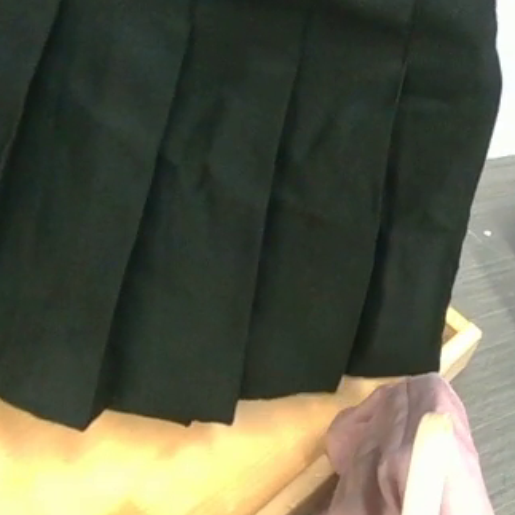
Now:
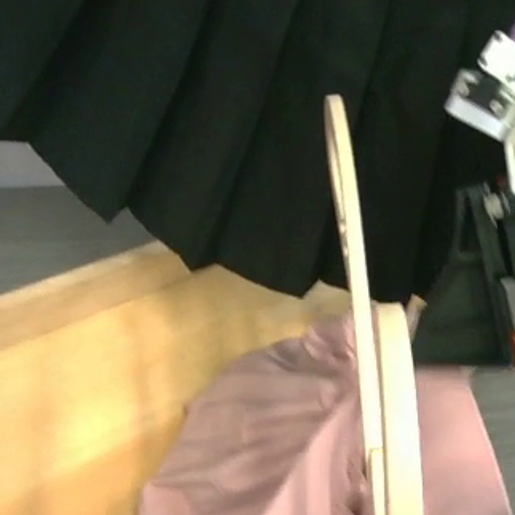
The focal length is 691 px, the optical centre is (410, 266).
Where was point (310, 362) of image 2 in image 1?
hidden
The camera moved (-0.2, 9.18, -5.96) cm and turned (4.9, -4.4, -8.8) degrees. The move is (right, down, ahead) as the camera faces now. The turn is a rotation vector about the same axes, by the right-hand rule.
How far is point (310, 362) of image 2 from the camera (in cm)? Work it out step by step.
In image 1: hidden, so can't triangulate
Estimated depth ≈ 50.6 cm
